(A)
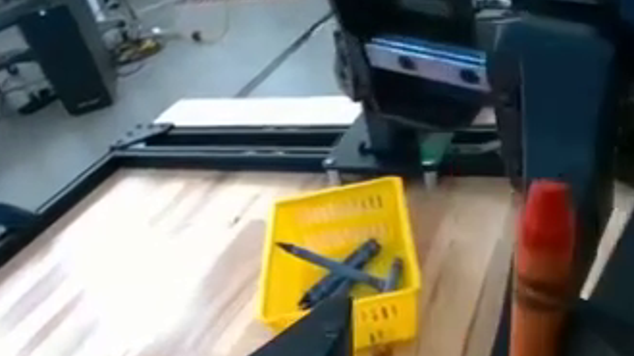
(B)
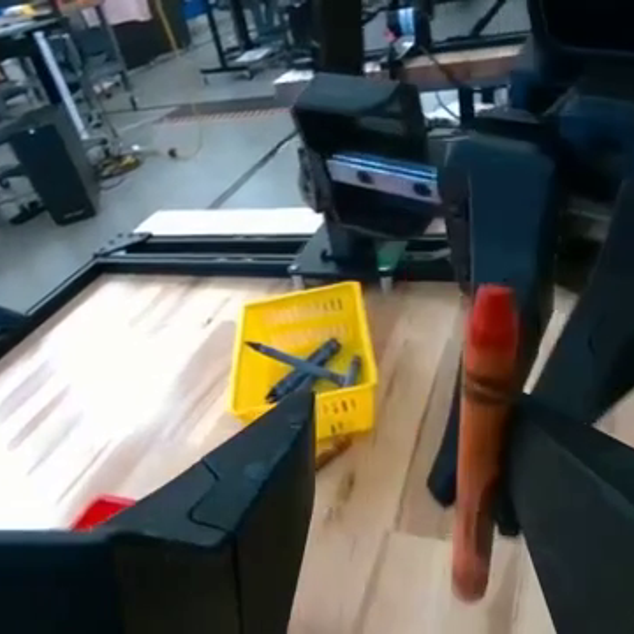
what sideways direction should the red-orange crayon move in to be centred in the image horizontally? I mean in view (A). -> left
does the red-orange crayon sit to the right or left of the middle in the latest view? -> right
